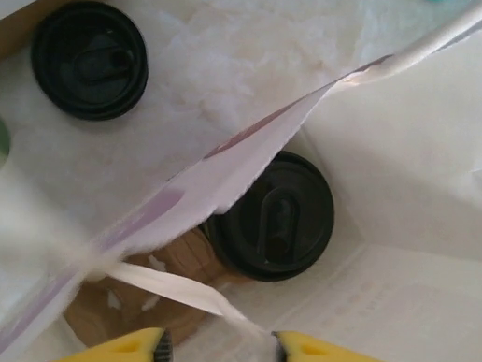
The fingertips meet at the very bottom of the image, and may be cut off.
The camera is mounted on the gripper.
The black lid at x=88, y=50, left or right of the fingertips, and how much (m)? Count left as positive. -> 0.110
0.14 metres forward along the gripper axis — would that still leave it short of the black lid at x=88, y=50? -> yes
